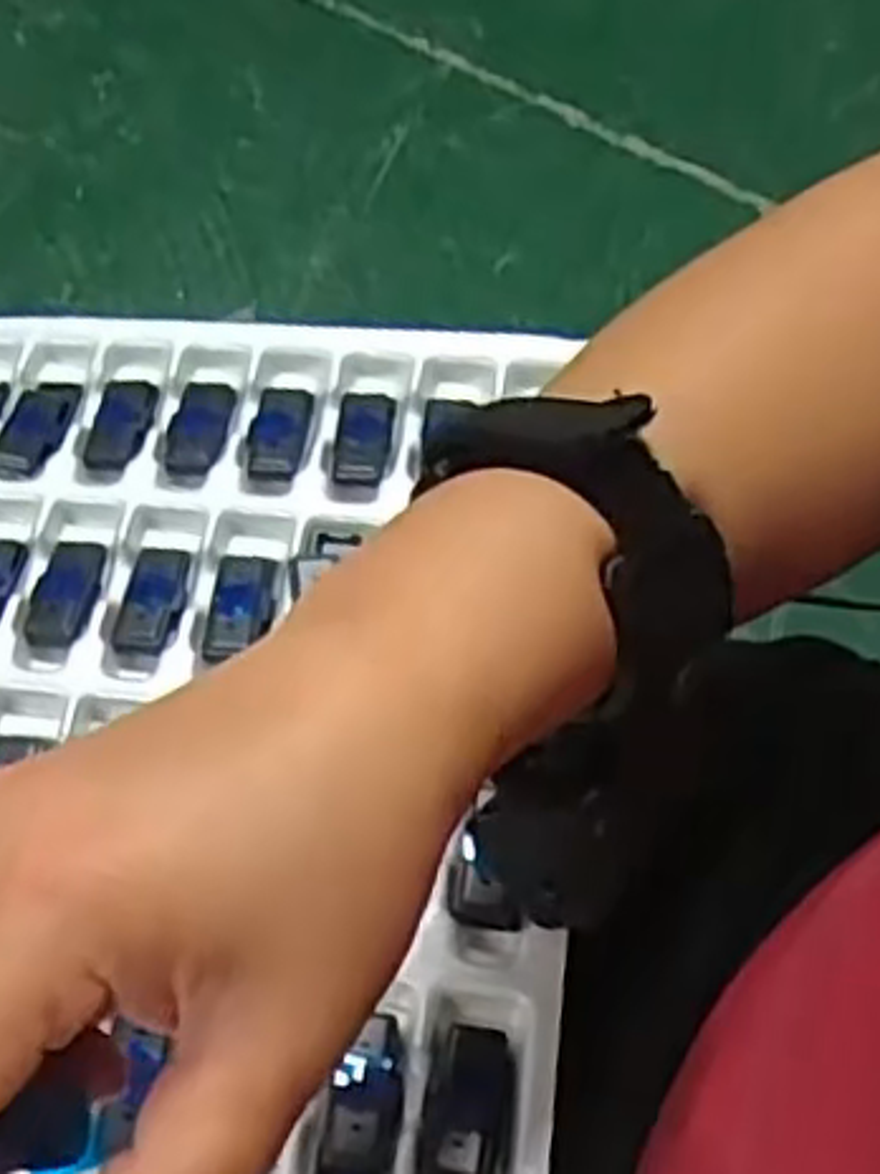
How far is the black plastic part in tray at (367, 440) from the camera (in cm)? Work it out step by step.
Endpoints: (367, 393), (358, 487)
Real span ~ 3.0 cm
Apparent span = sqrt((367 - 358)**2 + (487 - 393)**2) = 94 px
Focal length ~ 1430 px
Depth = focal length * real span / apparent span = 1430 * 3.0 / 94 = 45.6 cm
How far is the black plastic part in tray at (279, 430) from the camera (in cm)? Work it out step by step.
Endpoints: (288, 388), (267, 482)
Real span ~ 3.1 cm
Apparent span = sqrt((288 - 267)**2 + (482 - 388)**2) = 96 px
Depth = focal length * real span / apparent span = 1430 * 3.1 / 96 = 46.2 cm
